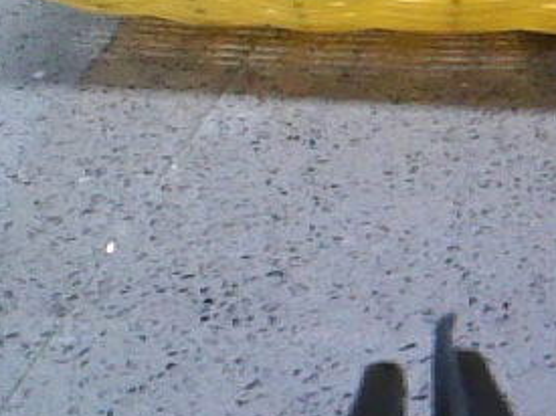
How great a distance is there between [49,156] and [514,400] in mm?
151

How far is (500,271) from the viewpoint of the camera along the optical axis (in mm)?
225

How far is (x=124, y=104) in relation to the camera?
0.306m

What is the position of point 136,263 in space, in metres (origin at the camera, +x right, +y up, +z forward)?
(-0.033, -0.013, 0.243)

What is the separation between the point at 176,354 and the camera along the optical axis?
0.710ft

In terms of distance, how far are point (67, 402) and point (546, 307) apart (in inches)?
3.98

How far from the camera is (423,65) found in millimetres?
308

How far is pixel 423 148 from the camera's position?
0.886ft

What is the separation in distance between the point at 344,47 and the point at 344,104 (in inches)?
1.42

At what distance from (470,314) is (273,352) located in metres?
0.043

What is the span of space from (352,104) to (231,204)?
5.7 cm

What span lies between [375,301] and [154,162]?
0.278ft

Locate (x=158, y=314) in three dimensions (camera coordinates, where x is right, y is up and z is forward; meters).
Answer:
(-0.026, -0.023, 0.227)

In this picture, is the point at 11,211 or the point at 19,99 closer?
the point at 11,211

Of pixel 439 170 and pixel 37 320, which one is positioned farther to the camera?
pixel 439 170

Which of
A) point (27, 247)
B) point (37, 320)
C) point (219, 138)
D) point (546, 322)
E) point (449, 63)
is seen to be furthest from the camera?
point (449, 63)

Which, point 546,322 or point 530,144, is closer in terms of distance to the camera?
point 546,322

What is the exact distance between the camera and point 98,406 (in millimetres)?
207

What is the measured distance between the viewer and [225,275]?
0.770 feet

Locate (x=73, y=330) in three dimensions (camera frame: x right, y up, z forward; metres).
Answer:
(-0.044, -0.026, 0.226)

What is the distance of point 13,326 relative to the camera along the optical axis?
0.753ft

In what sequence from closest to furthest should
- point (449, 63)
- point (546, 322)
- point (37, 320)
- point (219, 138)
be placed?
point (546, 322)
point (37, 320)
point (219, 138)
point (449, 63)

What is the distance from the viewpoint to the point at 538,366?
0.200m
